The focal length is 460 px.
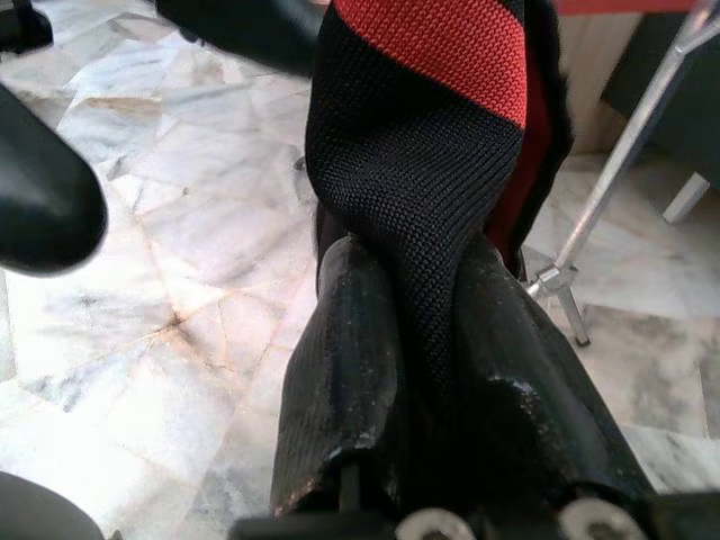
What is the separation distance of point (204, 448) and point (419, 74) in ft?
2.97

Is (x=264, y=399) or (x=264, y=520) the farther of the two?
(x=264, y=399)

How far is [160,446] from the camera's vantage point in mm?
838

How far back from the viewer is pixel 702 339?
3.599 ft

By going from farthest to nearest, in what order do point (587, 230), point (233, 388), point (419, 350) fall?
point (233, 388)
point (587, 230)
point (419, 350)

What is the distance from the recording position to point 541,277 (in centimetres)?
79.0

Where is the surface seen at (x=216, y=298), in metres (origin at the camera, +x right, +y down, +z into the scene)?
(-0.336, 0.078, 1.057)

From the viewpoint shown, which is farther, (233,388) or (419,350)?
(233,388)

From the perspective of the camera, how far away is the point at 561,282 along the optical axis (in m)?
0.80

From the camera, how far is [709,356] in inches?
41.95

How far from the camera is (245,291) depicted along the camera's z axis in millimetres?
1077

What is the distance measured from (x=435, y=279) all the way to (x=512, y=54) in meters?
0.04

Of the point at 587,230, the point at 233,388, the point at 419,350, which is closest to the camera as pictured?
the point at 419,350

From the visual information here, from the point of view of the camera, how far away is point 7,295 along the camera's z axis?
1.01 m

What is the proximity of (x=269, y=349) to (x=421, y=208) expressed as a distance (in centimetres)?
95.9

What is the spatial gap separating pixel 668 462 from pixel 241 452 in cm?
82.9

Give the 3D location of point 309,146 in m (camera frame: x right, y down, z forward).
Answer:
(-0.009, -0.021, 0.082)

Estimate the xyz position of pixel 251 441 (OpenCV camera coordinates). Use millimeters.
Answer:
(-206, 333, 855)

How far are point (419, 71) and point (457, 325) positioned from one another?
0.129 ft

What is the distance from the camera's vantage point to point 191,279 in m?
1.09

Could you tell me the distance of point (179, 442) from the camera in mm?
845

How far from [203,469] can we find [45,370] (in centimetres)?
39.6
